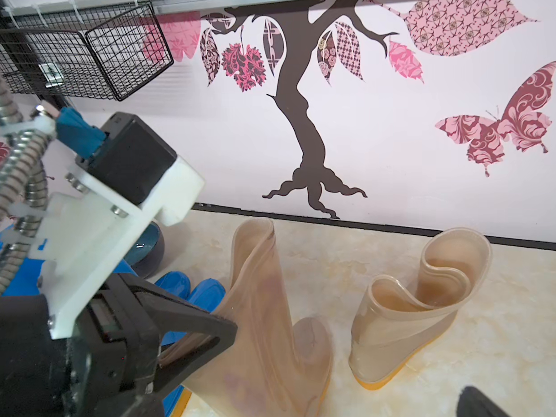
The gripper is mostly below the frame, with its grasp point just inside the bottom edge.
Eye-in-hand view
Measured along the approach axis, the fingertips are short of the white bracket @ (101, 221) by 6.1 cm.
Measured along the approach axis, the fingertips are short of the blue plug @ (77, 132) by 6.5 cm.
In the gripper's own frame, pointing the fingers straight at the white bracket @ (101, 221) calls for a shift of 9.6 cm left and 3.3 cm up.
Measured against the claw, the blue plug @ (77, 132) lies left.
